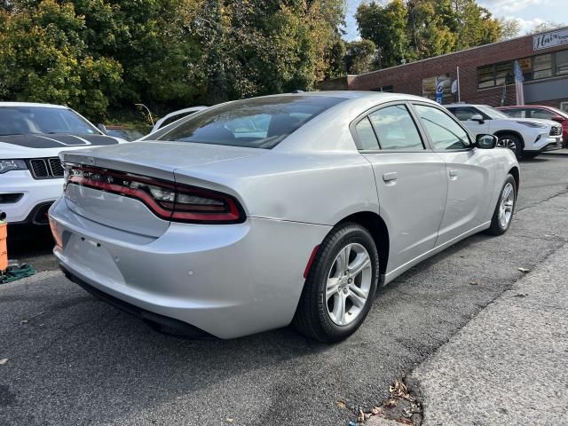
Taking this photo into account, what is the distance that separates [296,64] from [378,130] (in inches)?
808

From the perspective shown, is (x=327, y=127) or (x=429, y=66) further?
(x=429, y=66)

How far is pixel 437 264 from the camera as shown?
13.9 ft

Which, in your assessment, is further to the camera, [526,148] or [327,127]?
[526,148]

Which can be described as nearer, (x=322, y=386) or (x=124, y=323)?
(x=322, y=386)

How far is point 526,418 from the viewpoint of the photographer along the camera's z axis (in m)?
2.07

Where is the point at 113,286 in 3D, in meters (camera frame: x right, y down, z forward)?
(-0.88, 0.38, 2.36)

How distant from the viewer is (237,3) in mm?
20156

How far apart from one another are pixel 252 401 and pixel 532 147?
12.5 m

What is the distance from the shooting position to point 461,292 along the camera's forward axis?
354cm

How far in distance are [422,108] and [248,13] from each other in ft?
62.0

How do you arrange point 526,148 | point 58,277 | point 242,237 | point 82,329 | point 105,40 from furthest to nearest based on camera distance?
point 105,40 → point 526,148 → point 58,277 → point 82,329 → point 242,237

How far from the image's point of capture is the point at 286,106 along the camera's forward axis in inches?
126

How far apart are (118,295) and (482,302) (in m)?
2.52

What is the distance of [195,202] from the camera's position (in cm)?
219

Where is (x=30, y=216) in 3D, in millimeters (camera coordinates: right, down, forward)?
(-2420, 30, 4367)

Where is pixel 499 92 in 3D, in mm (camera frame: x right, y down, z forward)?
(12831, -7169, 27266)

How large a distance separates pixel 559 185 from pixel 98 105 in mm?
17456

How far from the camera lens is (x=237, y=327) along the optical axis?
229 cm

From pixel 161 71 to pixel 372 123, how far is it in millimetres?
20536

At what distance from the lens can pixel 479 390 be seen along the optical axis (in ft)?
7.51

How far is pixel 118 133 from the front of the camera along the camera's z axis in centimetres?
764

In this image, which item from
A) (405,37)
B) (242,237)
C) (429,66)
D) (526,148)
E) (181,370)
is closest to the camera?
(242,237)
